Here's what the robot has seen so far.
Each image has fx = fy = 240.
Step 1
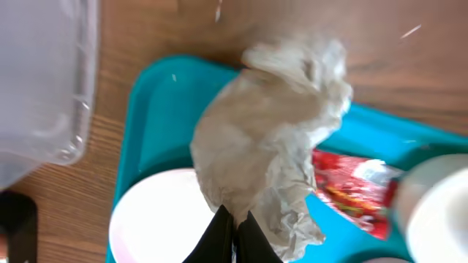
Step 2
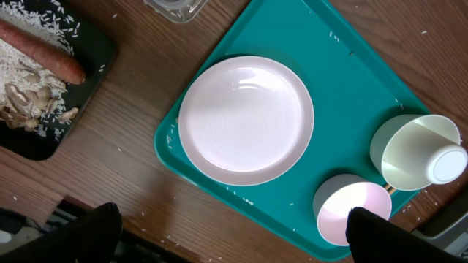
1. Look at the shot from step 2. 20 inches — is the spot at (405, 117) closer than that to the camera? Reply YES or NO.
YES.
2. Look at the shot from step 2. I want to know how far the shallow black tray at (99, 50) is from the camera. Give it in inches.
Seen from the camera, the shallow black tray at (99, 50) lies at a depth of 11.4 inches.
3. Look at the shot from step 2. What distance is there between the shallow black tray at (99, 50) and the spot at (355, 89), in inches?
The distance from the shallow black tray at (99, 50) to the spot at (355, 89) is 13.8 inches.
